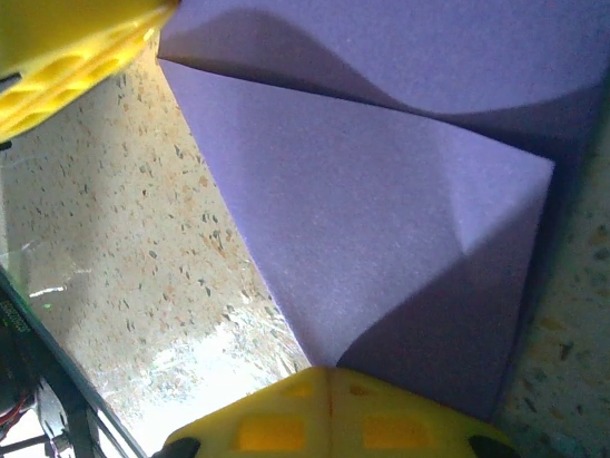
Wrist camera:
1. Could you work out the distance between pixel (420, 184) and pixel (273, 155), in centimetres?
Straight line: 3.3 centimetres.
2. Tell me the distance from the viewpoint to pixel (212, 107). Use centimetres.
9.6 centimetres, roughly.
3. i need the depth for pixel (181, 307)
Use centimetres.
The depth is 13.4 centimetres.
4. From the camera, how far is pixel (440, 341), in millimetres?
I'd say 70 millimetres.
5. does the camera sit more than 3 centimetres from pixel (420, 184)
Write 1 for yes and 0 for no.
1
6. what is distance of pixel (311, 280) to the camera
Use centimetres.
8.8 centimetres, roughly.
